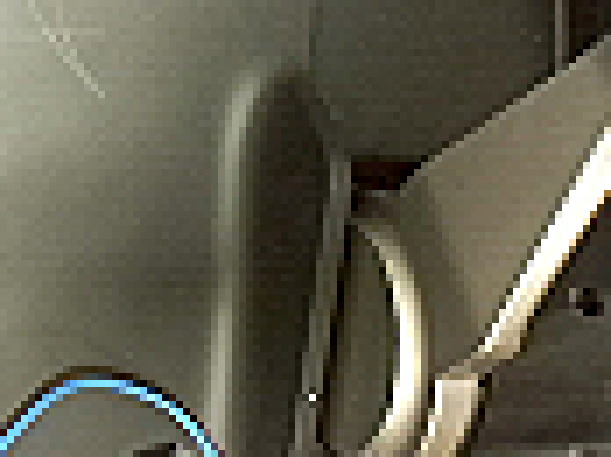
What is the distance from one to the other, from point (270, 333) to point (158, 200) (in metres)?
0.08

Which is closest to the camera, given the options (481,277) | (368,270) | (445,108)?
(481,277)

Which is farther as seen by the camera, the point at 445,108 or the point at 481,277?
the point at 445,108

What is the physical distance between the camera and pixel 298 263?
0.880ft

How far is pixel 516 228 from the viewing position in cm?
20.8

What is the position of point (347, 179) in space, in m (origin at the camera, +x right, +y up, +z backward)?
(0.017, 0.020, -0.262)

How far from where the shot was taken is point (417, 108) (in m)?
0.36

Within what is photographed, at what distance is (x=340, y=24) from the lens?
338 millimetres

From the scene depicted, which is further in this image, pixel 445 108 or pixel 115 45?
pixel 445 108

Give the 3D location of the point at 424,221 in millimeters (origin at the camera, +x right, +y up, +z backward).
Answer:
(44, 3, -241)

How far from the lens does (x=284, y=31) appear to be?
0.29 meters

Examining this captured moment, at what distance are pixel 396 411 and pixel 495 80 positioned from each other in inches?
8.79

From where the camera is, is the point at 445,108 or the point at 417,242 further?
the point at 445,108

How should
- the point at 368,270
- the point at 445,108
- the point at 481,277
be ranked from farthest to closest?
the point at 445,108 → the point at 368,270 → the point at 481,277

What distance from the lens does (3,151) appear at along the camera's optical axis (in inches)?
9.68

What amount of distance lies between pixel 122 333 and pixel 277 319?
0.07 m

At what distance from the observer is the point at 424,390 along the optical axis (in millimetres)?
234

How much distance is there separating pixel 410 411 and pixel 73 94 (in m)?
0.18

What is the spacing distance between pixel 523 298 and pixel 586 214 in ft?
0.11

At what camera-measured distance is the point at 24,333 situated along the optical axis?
253 mm

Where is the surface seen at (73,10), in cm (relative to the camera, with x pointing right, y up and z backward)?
(-9.5, 8.9, -25.3)

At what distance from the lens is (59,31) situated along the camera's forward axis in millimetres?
252

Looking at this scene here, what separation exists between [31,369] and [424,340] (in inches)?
6.28
